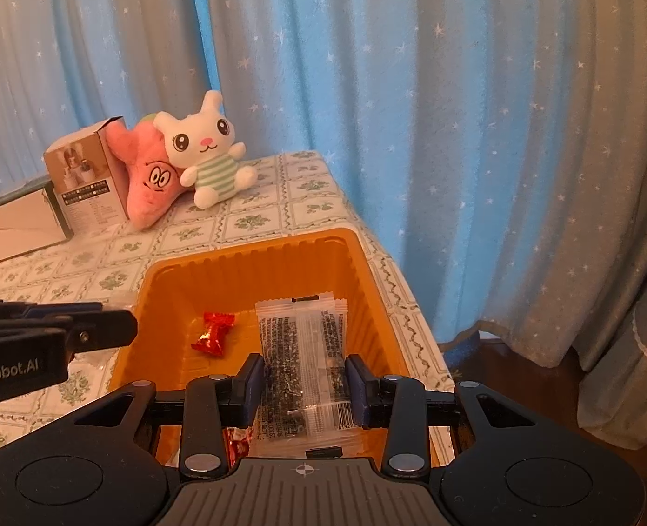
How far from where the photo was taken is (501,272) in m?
0.997

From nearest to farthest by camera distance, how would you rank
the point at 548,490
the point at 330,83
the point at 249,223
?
the point at 548,490
the point at 249,223
the point at 330,83

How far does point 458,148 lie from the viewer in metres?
0.711

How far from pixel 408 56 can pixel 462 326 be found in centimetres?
87.2

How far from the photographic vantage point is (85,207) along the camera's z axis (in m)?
0.547

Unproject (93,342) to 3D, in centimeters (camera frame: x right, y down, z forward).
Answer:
(-10.0, 3.4, 12.6)

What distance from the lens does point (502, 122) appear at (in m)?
0.695

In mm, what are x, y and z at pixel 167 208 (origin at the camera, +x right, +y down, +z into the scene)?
(-272, -99, 567)

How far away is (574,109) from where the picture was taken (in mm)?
629

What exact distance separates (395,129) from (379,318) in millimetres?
621

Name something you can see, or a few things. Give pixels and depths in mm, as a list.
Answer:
- orange tray (258, 254): 342 mm
- red wrapped candy (214, 333): 316 mm

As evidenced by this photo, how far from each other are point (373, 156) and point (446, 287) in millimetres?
424

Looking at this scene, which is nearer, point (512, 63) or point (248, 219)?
point (248, 219)

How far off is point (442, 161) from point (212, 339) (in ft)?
2.145

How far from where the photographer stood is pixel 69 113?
0.732 metres

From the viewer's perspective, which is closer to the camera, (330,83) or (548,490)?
(548,490)

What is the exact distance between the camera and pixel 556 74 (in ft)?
1.940

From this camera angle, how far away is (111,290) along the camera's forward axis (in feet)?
1.342
